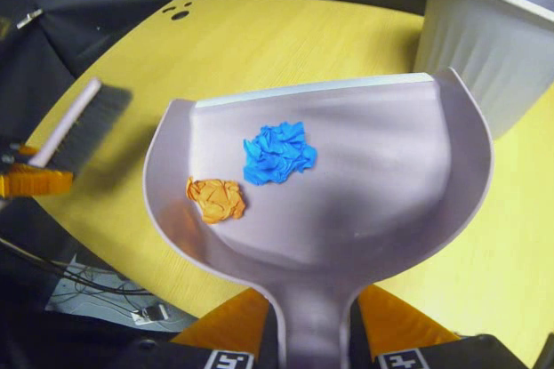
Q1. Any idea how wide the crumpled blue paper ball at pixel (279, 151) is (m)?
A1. Approximately 0.047 meters

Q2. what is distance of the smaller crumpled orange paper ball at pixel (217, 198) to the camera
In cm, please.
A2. Approximately 17.4 centimeters

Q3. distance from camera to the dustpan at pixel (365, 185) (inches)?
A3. Approximately 6.6 inches

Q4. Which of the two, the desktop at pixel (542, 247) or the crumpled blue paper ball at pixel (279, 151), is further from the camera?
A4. The desktop

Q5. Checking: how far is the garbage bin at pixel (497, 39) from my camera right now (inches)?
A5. Approximately 7.4 inches

